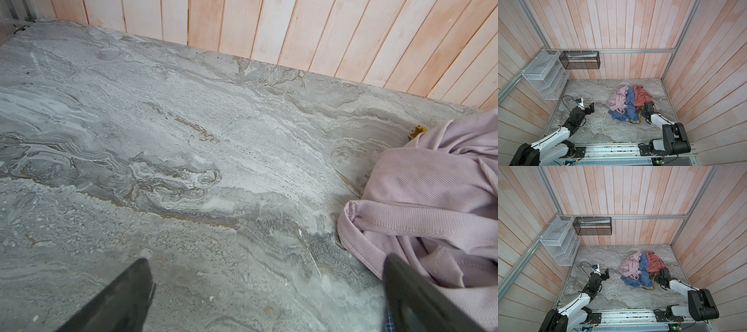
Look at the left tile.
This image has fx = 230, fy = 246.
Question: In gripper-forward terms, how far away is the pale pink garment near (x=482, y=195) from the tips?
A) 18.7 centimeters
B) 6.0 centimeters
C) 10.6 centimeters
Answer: C) 10.6 centimeters

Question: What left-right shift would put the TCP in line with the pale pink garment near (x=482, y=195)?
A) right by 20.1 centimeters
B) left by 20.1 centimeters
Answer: A) right by 20.1 centimeters

